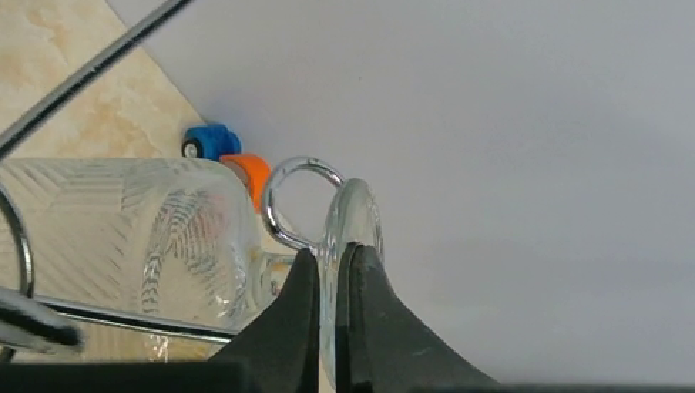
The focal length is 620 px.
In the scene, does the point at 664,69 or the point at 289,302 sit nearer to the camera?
the point at 289,302

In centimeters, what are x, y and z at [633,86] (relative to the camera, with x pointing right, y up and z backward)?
(22.3, 8.6, -48.0)

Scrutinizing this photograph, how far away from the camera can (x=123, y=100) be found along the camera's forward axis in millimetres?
547

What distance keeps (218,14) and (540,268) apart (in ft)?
1.464

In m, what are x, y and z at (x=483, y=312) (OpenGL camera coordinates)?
(0.179, -0.153, -0.817)

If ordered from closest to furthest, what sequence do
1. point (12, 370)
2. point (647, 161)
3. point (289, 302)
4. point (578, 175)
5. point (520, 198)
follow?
point (12, 370) < point (289, 302) < point (647, 161) < point (578, 175) < point (520, 198)

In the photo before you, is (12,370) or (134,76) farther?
(134,76)

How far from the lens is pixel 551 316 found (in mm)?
782

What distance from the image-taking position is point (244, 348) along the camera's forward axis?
8.6 cm

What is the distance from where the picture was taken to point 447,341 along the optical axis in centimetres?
90.3

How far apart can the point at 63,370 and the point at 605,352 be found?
2.886 feet

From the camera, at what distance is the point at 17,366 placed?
0.109ft

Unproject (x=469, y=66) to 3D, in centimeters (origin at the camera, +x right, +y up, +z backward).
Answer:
(10.0, 10.7, -50.4)

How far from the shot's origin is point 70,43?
0.504m

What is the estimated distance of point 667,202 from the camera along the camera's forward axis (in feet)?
1.874

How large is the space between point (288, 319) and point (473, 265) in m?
0.658

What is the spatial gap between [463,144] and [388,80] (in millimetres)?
99

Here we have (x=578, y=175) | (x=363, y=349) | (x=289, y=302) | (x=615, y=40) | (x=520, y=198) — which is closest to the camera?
(x=363, y=349)

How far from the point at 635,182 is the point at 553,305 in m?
0.243

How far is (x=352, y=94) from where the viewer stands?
562 mm

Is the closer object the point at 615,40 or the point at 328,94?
the point at 615,40

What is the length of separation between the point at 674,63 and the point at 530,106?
0.113 metres

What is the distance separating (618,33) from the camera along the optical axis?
0.446 metres
